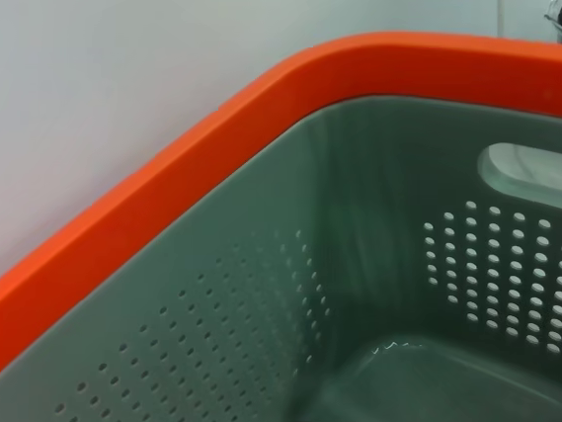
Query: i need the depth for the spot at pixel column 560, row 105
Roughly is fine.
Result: Its depth is about 20 cm.
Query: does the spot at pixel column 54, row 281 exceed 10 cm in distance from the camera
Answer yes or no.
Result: Yes
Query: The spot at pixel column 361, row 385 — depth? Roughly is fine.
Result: 33 cm, roughly.
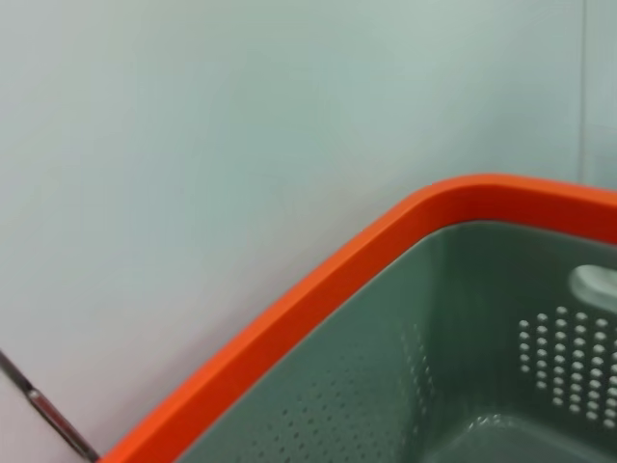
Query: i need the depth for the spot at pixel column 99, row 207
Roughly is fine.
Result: Its depth is about 21 cm.
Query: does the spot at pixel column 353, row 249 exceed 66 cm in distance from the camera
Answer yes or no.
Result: No
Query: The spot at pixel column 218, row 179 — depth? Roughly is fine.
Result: 24 cm, roughly.
